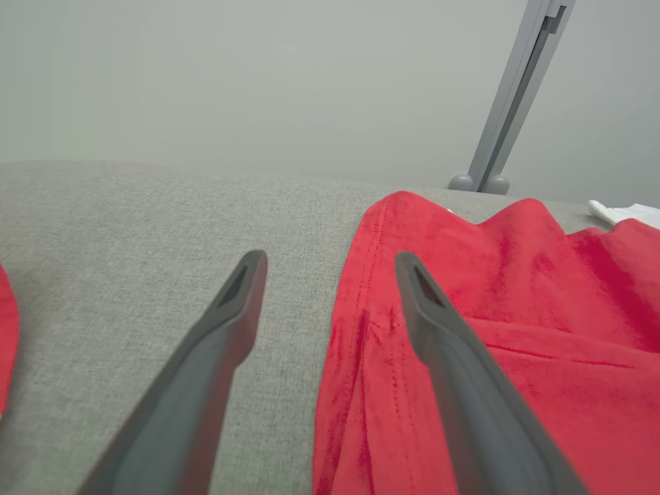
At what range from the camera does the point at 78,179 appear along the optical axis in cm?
28.5

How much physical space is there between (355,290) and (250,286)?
10.3 cm

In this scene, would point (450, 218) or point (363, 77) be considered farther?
point (363, 77)

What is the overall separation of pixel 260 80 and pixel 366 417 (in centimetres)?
52.7

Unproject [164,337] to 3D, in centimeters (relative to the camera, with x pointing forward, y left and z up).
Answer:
(16.1, 7.8, -4.3)

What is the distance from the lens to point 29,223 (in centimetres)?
22.9

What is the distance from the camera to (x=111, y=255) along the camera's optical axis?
0.205 metres

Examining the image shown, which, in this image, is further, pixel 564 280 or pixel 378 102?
pixel 378 102

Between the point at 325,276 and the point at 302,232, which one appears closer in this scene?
the point at 325,276

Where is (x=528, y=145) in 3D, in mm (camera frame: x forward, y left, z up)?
(552, -338, 174)

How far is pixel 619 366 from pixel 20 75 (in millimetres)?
864

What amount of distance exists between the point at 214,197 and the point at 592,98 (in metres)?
0.579

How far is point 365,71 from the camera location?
0.492 m

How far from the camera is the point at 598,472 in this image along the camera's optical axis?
0.360 ft

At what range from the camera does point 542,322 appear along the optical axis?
0.534ft

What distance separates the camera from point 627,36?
43.1cm

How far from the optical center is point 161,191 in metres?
0.273

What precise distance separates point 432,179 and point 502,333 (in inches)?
19.30

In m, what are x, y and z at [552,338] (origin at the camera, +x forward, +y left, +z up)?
(0.139, -0.095, -0.039)

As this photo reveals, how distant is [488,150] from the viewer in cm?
55.7

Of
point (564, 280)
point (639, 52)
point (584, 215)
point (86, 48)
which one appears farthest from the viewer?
point (86, 48)

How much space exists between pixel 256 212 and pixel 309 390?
148 millimetres

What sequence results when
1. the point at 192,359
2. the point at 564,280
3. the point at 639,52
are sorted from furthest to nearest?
the point at 639,52 > the point at 564,280 > the point at 192,359
